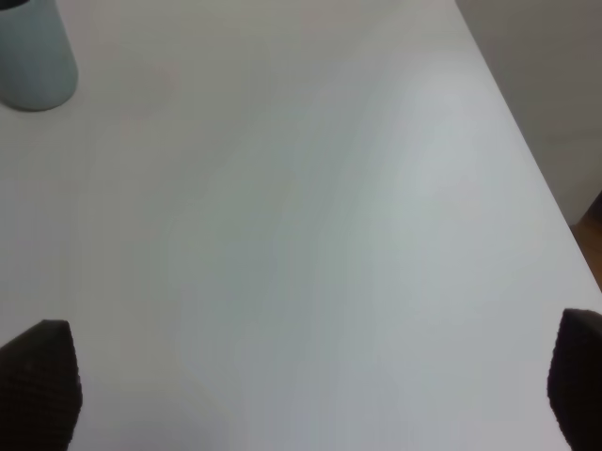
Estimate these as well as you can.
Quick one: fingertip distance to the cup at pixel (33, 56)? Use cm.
36.3 centimeters
